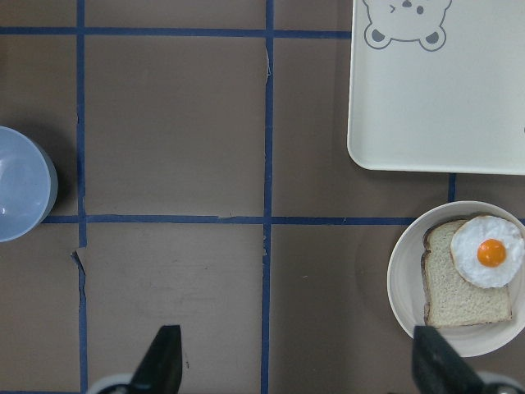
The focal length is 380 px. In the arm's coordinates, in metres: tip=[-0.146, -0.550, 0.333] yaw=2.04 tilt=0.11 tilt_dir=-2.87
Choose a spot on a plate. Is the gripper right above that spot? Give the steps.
Plate: at (402, 280)
Going straight down, the gripper lands at: (271, 240)
Error right in the picture ≈ 0.169 m
Error up in the picture ≈ -0.054 m
Picture right, in the arm's axes = (cos(yaw), sin(yaw)) = (cos(2.04), sin(2.04)) = (-0.452, 0.892)
Picture up, in the arm's axes = (-sin(yaw), cos(yaw)) = (-0.892, -0.452)
Move = error right · picture right + error up · picture up = 0.169 · (-0.452, 0.892) + (-0.054) · (-0.892, -0.452) = (-0.028, 0.175) m
Goal = tip + move = (-0.146, -0.550) + (-0.028, 0.175) = (-0.174, -0.375) m
Length of the move = √((-0.028)² + 0.175²) = 0.177 m
Lined up (within 0.02 m)? 0.177 ≥ 0.02, so no
